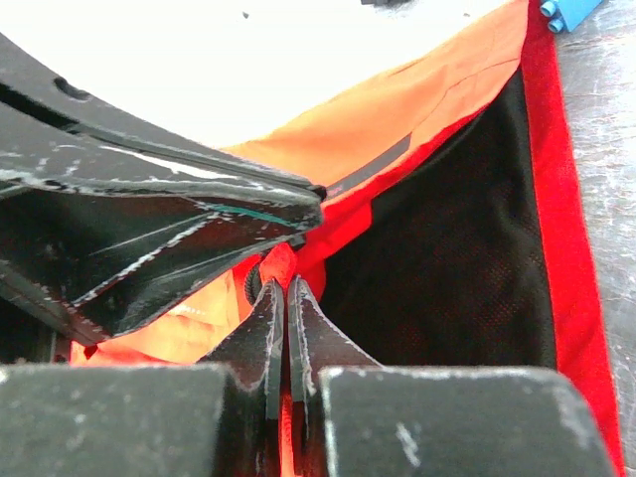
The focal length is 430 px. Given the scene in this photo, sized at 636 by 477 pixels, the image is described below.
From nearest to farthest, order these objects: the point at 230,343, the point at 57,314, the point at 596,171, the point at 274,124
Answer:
the point at 230,343 < the point at 57,314 < the point at 596,171 < the point at 274,124

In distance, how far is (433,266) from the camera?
298 millimetres

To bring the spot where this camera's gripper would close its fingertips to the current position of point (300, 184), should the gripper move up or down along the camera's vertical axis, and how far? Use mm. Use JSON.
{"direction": "up", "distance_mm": 35}

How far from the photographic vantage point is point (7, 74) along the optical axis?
9.3cm

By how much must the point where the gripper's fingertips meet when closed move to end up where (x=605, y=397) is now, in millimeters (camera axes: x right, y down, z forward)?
(147, 58, 61)

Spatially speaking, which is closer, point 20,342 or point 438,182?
point 20,342

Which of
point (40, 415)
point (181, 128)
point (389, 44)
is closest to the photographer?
point (40, 415)

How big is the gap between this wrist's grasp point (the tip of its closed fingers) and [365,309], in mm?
180

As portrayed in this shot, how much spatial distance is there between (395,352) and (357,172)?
0.15 m

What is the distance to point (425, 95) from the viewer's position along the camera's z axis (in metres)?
0.30

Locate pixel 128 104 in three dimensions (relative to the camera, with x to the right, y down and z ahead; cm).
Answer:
(-34.0, -24.0, 74.9)

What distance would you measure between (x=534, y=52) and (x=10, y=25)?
0.73m

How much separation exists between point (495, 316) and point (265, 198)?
0.614 ft

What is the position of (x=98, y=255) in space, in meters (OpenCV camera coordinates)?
(-0.063, 0.005, 0.119)

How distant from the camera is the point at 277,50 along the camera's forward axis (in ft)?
1.98

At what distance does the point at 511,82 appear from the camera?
12.14 inches

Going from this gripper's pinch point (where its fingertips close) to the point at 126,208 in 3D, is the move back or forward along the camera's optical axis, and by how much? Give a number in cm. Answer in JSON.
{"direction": "back", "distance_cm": 3.8}

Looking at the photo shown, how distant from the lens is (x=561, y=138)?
27.6 cm

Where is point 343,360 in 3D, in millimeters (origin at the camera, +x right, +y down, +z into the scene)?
(5, 23, 81)

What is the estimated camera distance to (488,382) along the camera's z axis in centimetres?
3.4

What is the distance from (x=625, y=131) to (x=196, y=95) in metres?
0.67

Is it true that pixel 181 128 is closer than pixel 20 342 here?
No

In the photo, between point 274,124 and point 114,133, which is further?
point 274,124

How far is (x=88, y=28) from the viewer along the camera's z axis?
2.252 ft

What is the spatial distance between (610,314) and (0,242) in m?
0.26

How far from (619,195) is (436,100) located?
12.1 centimetres

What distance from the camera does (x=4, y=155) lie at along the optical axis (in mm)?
80
